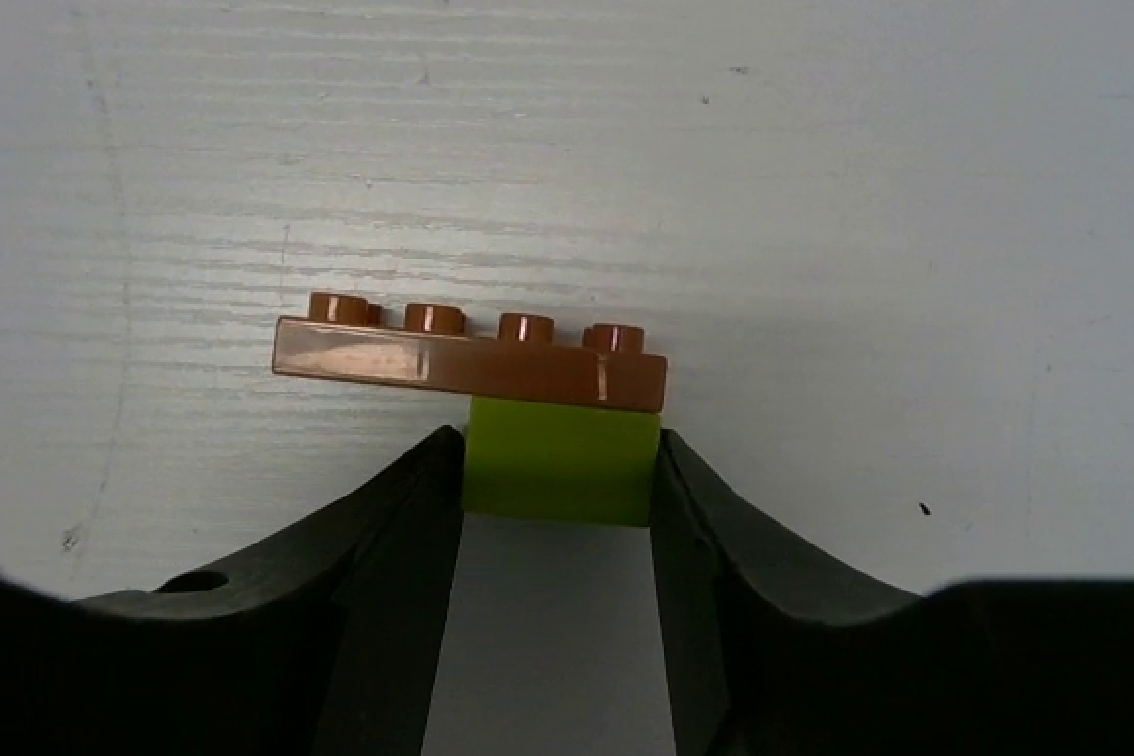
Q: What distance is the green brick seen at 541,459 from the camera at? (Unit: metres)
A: roughly 0.127 metres
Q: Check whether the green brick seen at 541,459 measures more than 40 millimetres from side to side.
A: no
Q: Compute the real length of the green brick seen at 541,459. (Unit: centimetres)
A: roughly 3.1 centimetres
